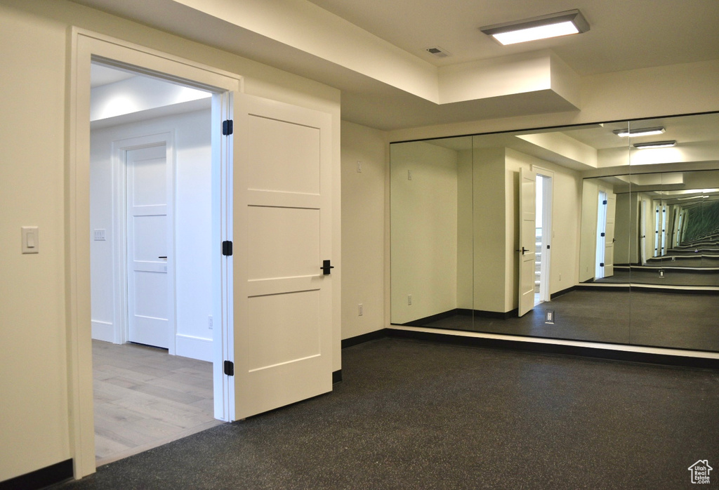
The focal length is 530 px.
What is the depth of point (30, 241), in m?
2.445
